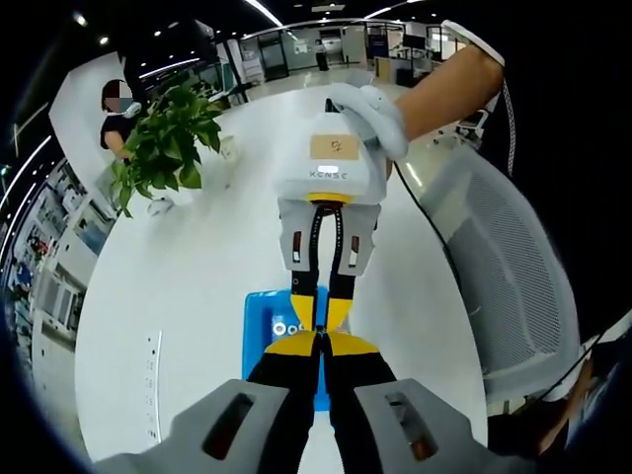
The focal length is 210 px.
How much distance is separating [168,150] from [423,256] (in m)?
0.564

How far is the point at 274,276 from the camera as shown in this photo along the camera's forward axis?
0.360m

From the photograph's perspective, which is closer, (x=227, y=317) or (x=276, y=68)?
(x=227, y=317)

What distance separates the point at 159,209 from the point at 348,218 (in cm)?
69.1

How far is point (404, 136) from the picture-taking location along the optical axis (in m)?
0.102

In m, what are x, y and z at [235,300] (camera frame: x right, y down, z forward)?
(-0.152, 0.111, 0.339)

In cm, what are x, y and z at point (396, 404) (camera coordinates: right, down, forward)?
(2.5, 5.4, 4.9)

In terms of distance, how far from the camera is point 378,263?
348 millimetres

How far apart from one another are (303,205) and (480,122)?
92.02 inches

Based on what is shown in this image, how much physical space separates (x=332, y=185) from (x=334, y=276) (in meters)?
0.095

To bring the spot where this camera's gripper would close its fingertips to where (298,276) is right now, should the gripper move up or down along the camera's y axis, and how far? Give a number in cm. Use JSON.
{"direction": "up", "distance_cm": 2.6}

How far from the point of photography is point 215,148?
1.661 ft

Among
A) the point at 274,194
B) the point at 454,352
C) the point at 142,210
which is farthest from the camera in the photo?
the point at 142,210

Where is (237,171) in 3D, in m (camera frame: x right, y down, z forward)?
(-0.269, -0.216, 0.610)

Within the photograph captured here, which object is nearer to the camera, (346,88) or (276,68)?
(346,88)

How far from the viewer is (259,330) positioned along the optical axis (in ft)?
0.942

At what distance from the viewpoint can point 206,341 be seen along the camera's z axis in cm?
29.5

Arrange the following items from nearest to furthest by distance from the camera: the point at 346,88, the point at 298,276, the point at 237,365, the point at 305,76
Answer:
the point at 346,88, the point at 298,276, the point at 237,365, the point at 305,76

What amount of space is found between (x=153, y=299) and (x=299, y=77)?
6046 millimetres

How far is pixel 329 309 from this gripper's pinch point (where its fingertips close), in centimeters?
6.3

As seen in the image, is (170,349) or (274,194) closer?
(170,349)

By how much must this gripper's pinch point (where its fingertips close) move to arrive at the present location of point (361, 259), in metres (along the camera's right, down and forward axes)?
(0.031, -0.041, 0.058)

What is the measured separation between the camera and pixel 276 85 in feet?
13.416

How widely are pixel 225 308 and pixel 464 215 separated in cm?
48.7

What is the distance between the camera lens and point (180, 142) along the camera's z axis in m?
0.364

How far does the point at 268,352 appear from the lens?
0.079 m

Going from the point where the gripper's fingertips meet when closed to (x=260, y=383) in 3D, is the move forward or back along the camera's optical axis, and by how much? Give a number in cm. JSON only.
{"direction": "back", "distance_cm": 5.8}
